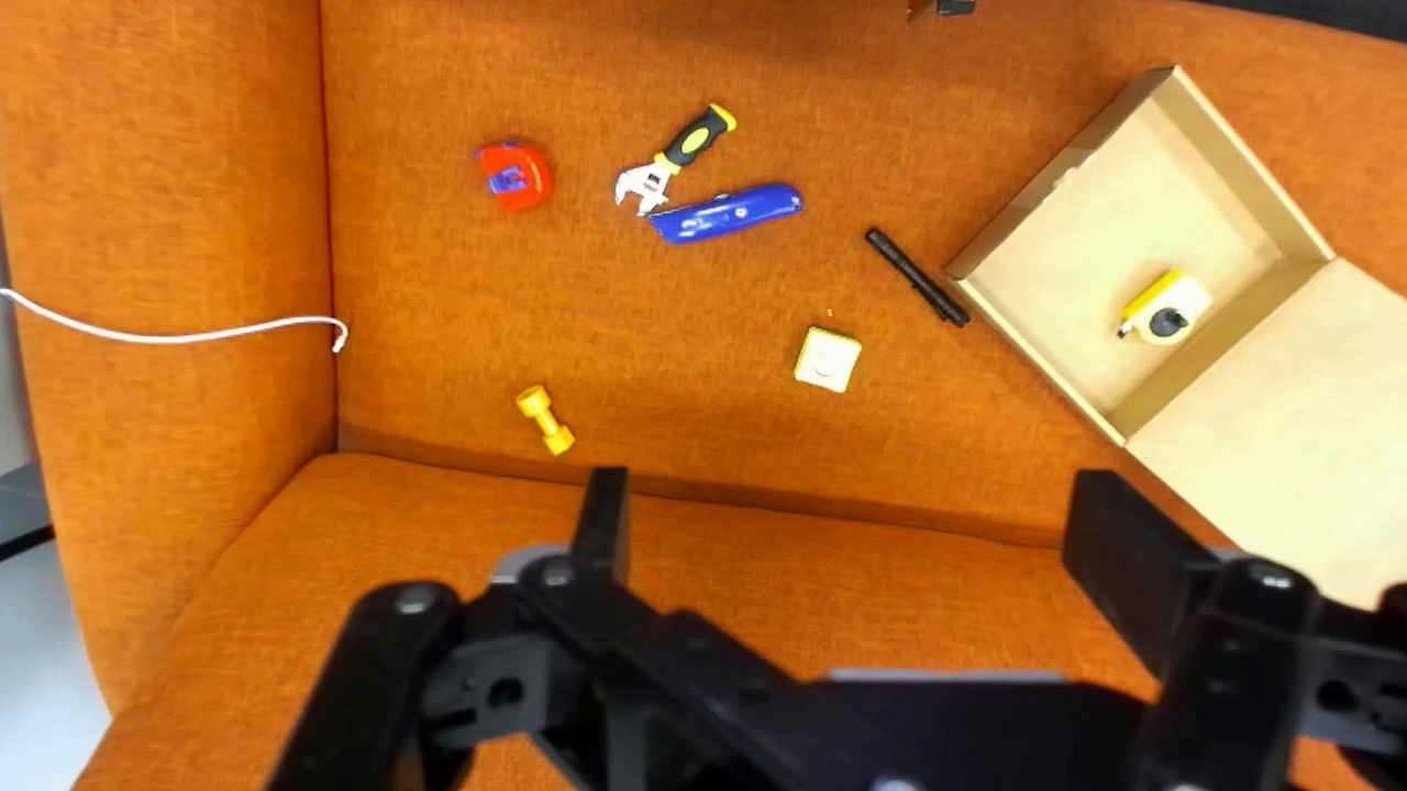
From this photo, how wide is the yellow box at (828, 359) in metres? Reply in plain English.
Best guess: 0.057 metres.
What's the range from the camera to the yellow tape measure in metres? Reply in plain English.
It's 0.755 metres away.
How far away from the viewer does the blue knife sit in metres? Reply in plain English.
The depth is 0.749 metres.
